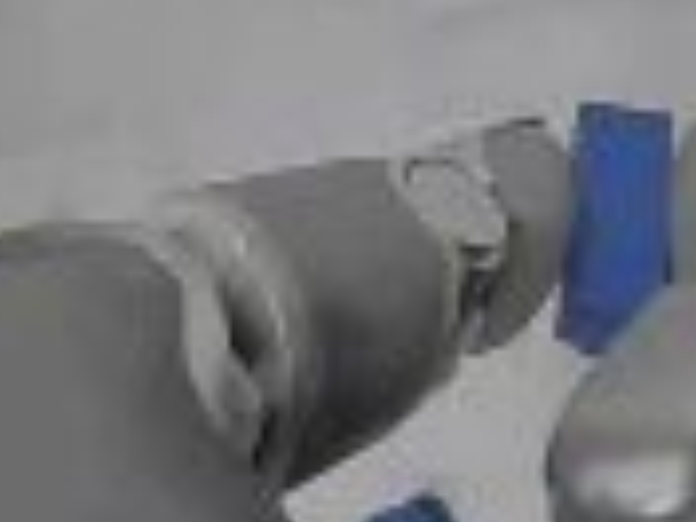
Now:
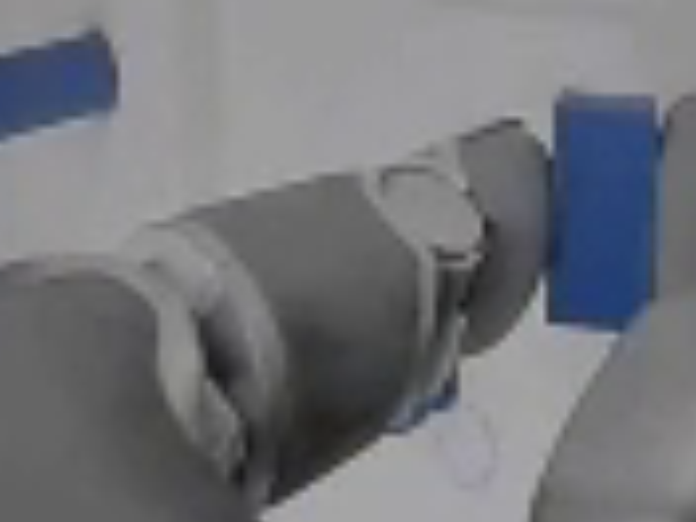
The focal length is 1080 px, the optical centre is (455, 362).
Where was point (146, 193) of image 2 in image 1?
hidden
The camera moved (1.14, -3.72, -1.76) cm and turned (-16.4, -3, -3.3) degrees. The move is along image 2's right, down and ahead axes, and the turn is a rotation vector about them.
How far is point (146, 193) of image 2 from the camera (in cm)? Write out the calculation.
Match in image 1: hidden, so can't triangulate
Depth ≈ 27.3 cm
